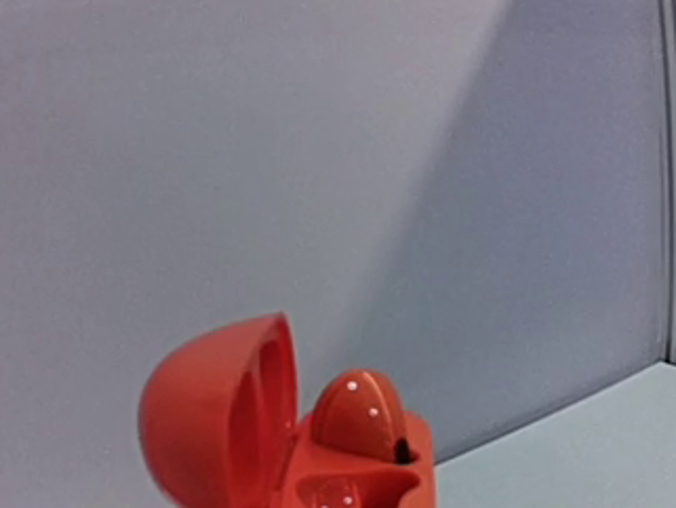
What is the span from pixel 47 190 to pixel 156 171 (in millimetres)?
95

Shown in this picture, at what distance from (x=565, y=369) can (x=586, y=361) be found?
41 millimetres

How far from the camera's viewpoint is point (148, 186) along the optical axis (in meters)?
0.589

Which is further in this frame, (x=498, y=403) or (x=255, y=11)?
(x=498, y=403)

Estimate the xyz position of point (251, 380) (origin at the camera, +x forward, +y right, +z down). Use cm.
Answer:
(9.0, -1.1, 1.6)

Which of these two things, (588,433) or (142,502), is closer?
(142,502)

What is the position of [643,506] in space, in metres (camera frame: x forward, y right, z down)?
(0.646, 0.306, 0.253)

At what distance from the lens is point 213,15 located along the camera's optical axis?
1.942 ft

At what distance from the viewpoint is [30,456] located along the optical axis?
0.568 m

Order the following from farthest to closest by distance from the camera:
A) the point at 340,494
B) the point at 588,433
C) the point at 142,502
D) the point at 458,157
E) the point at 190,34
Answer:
the point at 588,433 → the point at 458,157 → the point at 142,502 → the point at 190,34 → the point at 340,494

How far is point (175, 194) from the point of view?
0.603 meters

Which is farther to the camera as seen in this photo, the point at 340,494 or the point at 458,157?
the point at 458,157

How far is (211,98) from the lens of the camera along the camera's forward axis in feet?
1.985

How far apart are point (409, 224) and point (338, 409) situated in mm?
638

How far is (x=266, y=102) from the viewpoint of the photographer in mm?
631

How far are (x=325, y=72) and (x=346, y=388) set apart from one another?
586 millimetres

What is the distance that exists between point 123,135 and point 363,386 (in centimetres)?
51.6

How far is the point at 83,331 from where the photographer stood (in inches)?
22.79

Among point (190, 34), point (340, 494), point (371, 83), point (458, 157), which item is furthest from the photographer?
point (458, 157)

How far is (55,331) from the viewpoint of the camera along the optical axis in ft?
1.857

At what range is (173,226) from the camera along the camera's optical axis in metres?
0.605

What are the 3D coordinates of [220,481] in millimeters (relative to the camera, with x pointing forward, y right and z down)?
(81, -14, 27)

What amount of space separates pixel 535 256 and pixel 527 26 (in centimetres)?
26.9
